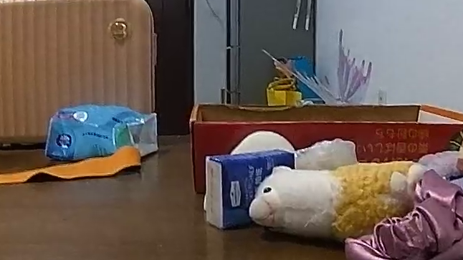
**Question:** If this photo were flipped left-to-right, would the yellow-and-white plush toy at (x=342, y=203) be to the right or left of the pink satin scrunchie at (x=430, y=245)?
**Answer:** right

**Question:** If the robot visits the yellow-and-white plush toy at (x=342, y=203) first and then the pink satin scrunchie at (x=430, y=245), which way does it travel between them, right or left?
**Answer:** right

